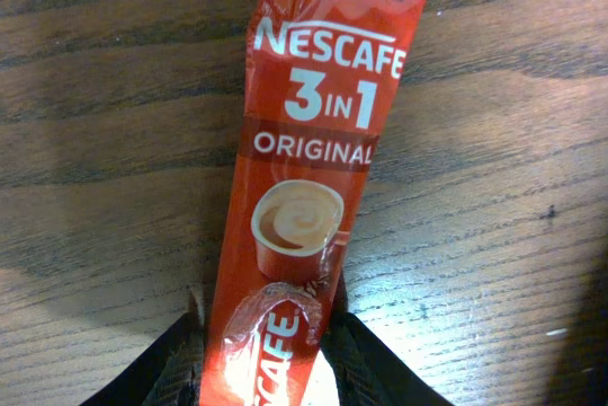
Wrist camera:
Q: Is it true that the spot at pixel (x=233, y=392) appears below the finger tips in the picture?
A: Yes.
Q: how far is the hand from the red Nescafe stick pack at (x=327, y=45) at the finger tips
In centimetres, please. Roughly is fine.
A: 7 centimetres.
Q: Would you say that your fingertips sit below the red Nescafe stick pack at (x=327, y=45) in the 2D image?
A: Yes.
